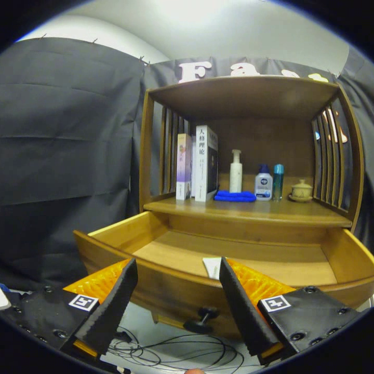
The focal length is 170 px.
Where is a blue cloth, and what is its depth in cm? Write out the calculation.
Pixel: (234, 196)
Opposite edges: (214, 195), (256, 197)
Span in pixels = sqrt((256 - 214)^2 + (197 - 195)^2) = 42 px
Actual span ≈ 13.2 cm
Depth = focal length * actual span / span in pixels = 170 * 13.2 / 42 = 53.4 cm
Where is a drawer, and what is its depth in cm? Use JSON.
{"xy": [179, 291], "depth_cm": 17.2}
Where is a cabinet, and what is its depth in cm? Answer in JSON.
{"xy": [246, 98], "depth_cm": 43.3}
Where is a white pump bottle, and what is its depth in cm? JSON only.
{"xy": [236, 171], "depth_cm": 56.7}
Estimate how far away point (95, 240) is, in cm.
24.2
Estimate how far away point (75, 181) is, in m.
0.765
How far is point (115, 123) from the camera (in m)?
0.929
